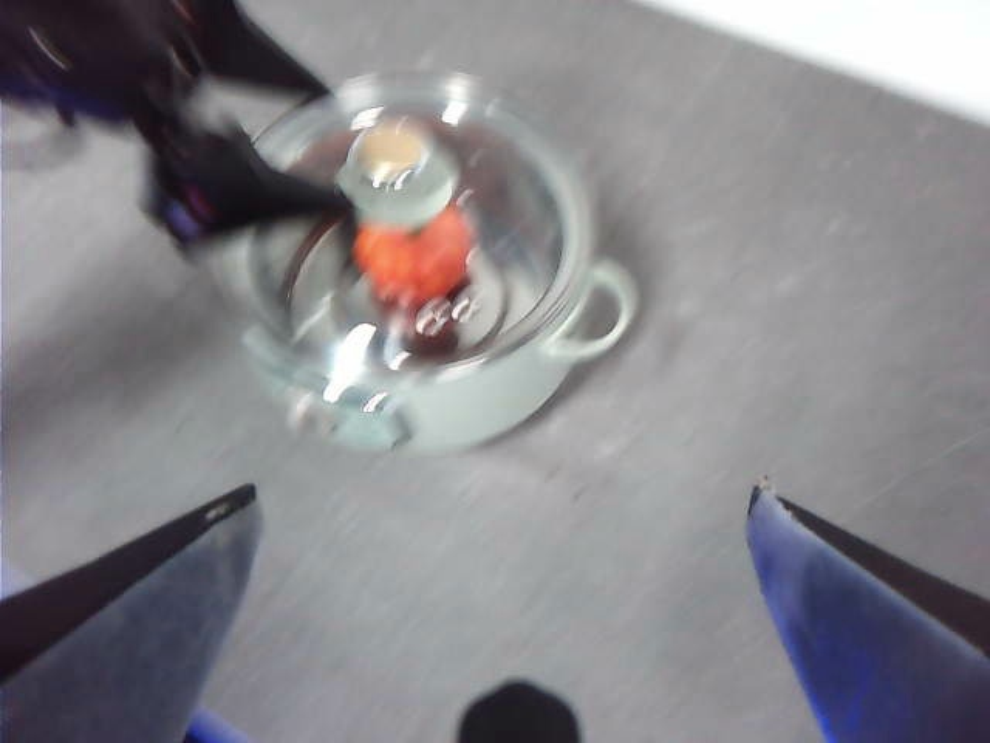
- What is the distance that the fingertips are from the pumpkin located at (415, 259), in millimetres?
- 346 millimetres
